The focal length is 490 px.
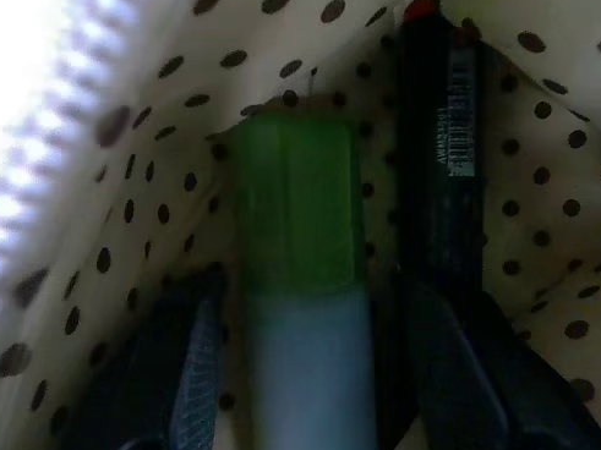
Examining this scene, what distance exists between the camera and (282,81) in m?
0.09

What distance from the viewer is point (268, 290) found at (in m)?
0.10

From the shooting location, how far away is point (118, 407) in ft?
0.19

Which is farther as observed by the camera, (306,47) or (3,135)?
(306,47)

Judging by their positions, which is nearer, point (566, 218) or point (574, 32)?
point (574, 32)

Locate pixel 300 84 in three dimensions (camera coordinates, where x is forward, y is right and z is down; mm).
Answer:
(97, 0, -28)

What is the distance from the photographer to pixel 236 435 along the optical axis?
9.6 centimetres

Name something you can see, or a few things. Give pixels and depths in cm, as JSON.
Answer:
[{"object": "green-capped marker", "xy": [300, 316], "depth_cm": 9.3}]

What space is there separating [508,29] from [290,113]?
4.0 centimetres

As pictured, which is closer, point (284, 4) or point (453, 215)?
point (284, 4)

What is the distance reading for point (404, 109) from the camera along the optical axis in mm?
100

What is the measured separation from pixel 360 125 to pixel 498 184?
3.2cm

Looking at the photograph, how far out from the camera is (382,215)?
0.328 feet

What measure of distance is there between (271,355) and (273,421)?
0.01 meters

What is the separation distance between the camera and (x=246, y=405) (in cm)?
9.7

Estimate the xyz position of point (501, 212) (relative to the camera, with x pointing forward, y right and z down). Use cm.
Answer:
(10.2, 4.2, -0.3)

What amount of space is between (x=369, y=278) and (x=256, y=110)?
4.0 centimetres

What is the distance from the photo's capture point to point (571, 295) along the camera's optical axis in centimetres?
9.4
